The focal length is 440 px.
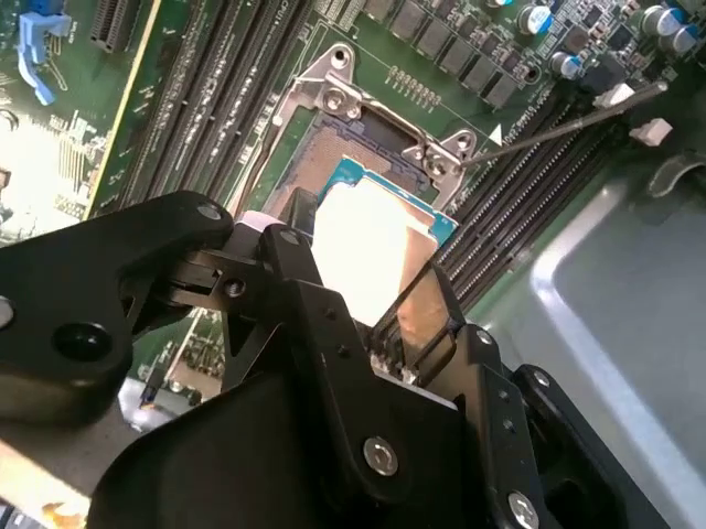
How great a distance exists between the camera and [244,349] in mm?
100

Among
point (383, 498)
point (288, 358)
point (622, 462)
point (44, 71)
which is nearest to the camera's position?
point (383, 498)

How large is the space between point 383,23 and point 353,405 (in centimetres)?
12.7

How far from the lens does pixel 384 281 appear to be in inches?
5.88

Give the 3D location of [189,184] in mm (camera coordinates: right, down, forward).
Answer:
(-64, -31, 170)

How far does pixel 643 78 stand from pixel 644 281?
75 millimetres

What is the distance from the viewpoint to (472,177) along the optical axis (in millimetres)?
176

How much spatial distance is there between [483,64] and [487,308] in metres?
0.110

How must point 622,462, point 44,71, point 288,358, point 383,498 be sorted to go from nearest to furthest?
point 383,498 < point 288,358 < point 622,462 < point 44,71

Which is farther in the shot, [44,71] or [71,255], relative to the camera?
[44,71]

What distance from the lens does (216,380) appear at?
194 millimetres

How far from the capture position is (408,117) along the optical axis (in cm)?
16.2

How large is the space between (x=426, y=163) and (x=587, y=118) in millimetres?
60

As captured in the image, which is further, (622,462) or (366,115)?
(366,115)

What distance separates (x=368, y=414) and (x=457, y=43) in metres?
0.128

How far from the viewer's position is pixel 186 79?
150 millimetres

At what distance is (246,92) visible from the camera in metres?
0.154

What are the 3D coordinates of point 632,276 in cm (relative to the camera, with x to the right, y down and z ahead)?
(10.2, 0.4, 15.8)

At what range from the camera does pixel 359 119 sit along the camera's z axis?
0.161 metres

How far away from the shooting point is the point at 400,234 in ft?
0.468

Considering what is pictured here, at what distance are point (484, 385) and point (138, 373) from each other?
19.4 centimetres

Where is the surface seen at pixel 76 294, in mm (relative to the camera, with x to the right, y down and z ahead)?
(-41, 5, 65)
